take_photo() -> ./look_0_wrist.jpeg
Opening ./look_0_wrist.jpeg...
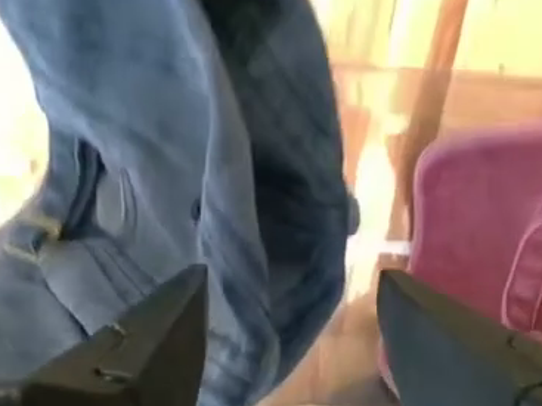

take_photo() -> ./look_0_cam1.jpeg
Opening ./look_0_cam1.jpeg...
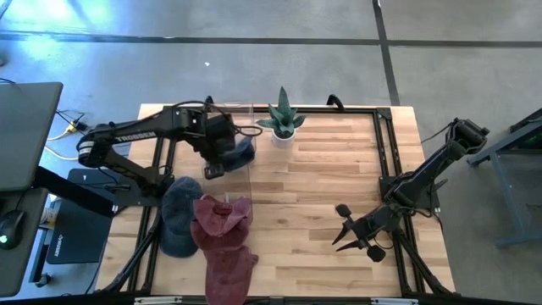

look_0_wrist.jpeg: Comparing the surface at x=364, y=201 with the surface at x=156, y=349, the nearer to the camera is the surface at x=156, y=349.
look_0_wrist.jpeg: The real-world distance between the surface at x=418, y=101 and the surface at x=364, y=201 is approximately 2.9 inches.
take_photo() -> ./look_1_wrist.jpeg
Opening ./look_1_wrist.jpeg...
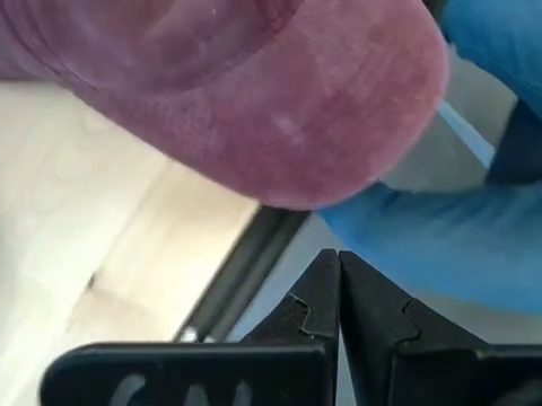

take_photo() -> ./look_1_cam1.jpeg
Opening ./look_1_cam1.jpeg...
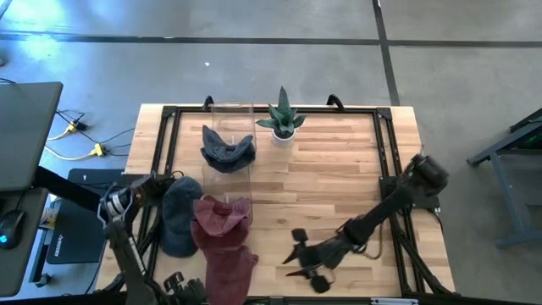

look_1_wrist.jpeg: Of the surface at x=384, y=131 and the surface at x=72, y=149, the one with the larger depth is the surface at x=72, y=149.
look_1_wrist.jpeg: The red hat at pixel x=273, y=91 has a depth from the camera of 5.9 inches.
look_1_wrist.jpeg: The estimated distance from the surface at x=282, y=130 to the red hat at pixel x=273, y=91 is 0.6 inches.
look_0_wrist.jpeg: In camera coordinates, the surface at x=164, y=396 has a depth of 2.7 inches.
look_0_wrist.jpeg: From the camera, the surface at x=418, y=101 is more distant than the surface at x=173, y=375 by 9.3 inches.
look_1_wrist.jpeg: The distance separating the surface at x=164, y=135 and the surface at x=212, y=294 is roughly 3.5 inches.
